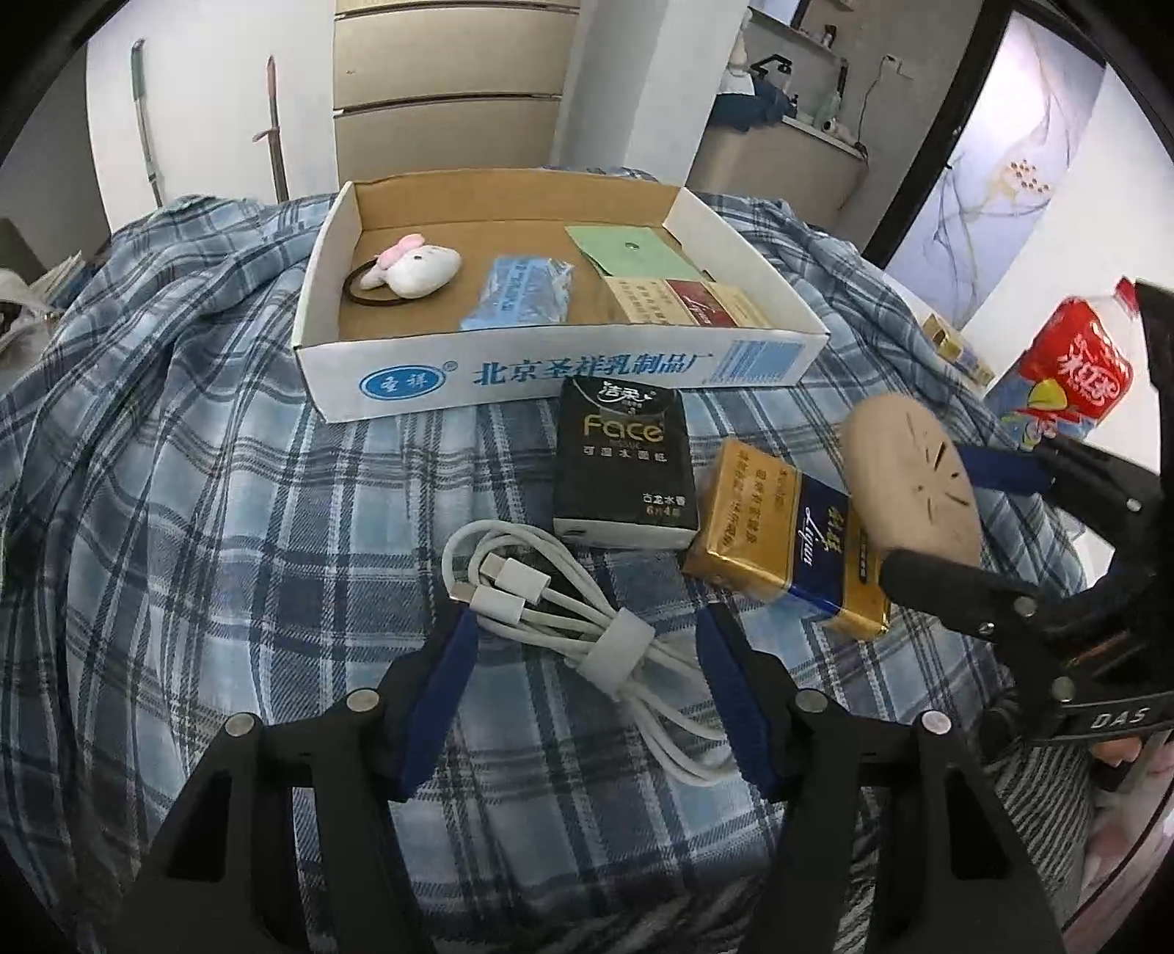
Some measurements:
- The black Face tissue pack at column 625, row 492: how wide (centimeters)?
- 4.7 cm
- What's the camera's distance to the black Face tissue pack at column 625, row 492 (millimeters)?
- 146 mm
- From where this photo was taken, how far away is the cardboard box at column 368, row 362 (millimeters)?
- 136 mm
